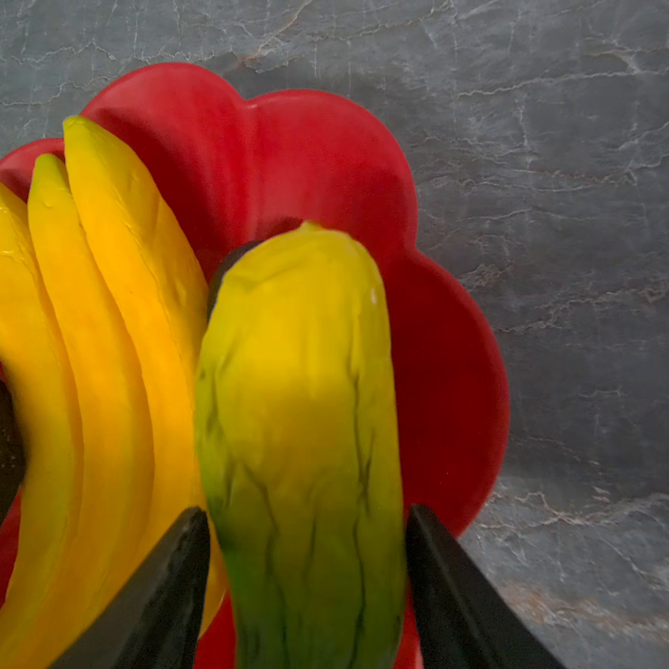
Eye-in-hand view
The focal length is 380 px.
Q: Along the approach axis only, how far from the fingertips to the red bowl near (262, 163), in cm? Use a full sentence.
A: The approach depth from the fingertips to the red bowl near (262, 163) is about 11.0 cm.
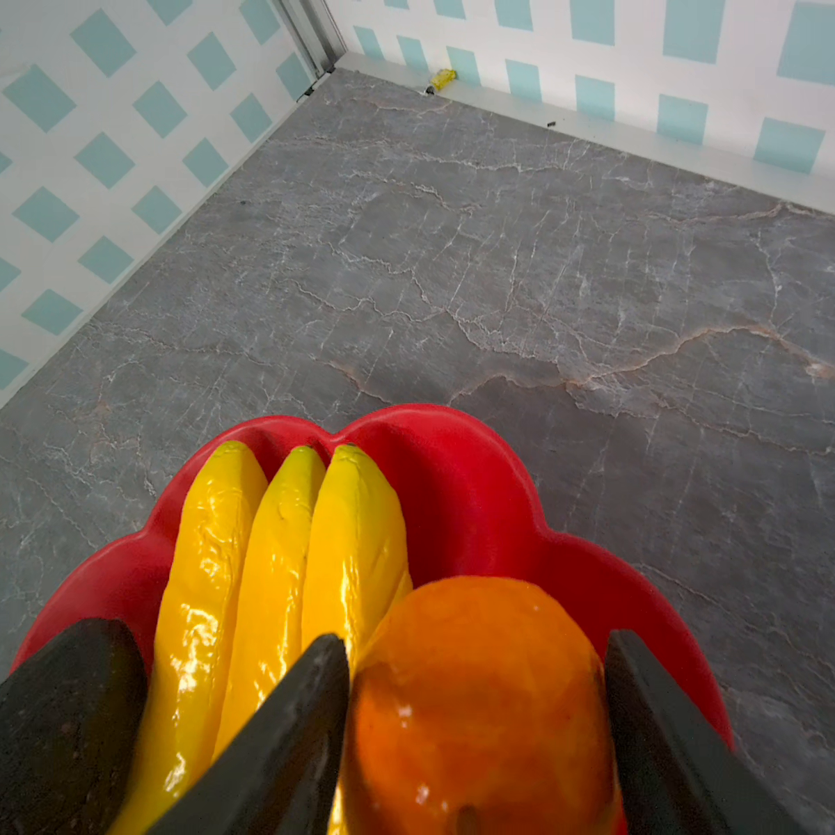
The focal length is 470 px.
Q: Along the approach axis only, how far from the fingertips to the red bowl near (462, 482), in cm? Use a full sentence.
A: The approach depth from the fingertips to the red bowl near (462, 482) is about 7.6 cm.
